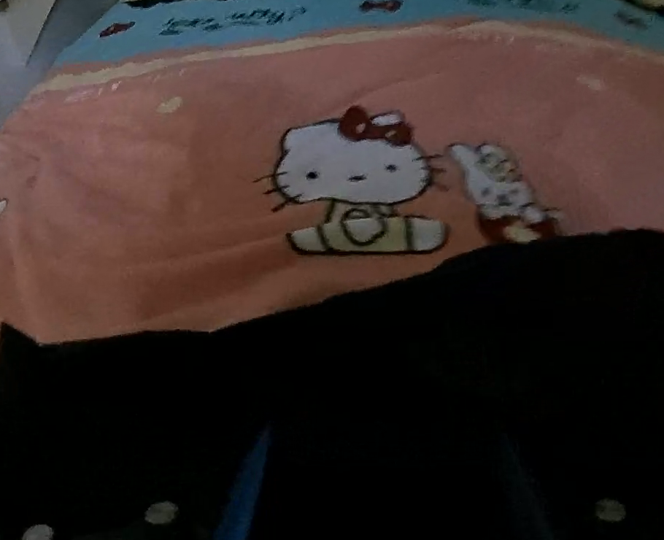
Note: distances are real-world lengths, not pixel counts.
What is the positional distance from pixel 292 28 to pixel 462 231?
1.587 feet

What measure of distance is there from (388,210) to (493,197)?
95 mm

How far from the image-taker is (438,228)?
1.104ft

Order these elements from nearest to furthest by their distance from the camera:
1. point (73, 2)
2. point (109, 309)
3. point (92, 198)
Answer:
point (109, 309), point (92, 198), point (73, 2)

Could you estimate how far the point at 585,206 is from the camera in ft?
1.161

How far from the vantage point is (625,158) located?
39.8cm

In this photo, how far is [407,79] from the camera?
491 mm

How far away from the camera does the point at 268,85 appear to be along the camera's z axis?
493 mm

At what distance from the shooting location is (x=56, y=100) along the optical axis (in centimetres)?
54.9

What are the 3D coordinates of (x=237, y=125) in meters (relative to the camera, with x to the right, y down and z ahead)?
(-0.098, -0.147, 0.435)

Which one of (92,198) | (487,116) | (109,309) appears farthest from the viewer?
(487,116)

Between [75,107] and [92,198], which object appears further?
[75,107]

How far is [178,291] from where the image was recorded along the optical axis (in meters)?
0.294

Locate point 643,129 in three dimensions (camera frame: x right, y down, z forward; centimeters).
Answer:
(37.8, -18.6, 43.9)

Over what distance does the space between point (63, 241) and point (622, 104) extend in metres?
0.651

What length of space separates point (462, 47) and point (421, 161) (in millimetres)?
281

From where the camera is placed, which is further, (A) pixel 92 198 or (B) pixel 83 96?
(B) pixel 83 96

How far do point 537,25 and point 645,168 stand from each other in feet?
1.290

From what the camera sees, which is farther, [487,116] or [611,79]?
[611,79]

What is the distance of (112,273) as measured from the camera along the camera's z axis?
31.0 centimetres

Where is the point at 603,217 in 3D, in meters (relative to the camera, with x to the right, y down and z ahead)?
(0.239, -0.051, 0.345)

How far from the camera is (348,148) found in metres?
0.401

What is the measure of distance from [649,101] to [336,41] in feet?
1.481
